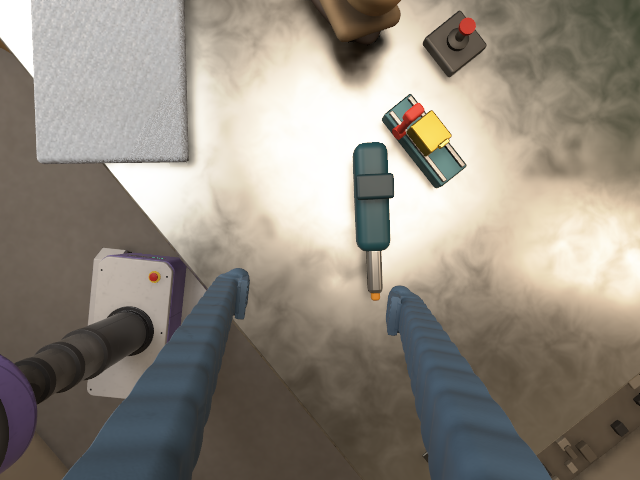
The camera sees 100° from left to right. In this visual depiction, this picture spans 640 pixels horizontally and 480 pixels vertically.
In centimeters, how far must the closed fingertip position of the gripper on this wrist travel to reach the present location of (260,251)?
22.5

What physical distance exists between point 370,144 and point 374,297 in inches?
9.86

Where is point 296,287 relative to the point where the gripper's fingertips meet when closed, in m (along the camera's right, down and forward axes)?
(-0.041, 0.022, 0.196)

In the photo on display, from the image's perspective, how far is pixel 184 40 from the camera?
470 mm

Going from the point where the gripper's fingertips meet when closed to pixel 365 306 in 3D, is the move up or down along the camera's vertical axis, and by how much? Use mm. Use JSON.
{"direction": "down", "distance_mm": 57}

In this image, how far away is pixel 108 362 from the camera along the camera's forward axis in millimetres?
868

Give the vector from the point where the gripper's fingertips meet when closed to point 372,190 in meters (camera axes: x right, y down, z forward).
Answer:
(0.083, -0.141, 0.122)

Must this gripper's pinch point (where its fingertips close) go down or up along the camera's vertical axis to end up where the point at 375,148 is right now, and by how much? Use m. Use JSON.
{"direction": "up", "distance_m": 0.209}

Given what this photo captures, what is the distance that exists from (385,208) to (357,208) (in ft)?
0.146

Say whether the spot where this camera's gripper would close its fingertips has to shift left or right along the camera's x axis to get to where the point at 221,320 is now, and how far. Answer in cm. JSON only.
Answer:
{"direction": "left", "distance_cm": 5.4}

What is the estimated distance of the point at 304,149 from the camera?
486 mm

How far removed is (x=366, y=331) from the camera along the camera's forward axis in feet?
1.623

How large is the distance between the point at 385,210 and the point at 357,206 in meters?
0.045

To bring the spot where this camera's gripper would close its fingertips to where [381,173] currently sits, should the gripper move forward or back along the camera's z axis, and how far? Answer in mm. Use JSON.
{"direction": "forward", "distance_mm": 123}

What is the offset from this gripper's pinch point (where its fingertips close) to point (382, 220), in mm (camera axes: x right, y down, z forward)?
(102, -96, 137)

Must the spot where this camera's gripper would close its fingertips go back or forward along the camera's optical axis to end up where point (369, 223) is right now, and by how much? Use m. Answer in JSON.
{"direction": "forward", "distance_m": 0.137}

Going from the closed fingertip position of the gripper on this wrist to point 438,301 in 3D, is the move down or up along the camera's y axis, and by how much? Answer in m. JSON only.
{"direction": "down", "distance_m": 0.048}

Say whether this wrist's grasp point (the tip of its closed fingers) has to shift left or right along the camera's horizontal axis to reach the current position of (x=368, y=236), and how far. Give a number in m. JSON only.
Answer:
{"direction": "right", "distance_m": 0.080}

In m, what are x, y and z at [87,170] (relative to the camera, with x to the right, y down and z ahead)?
(-1.111, -0.332, 1.293)

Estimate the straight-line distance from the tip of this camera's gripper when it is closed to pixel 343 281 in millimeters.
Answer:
202
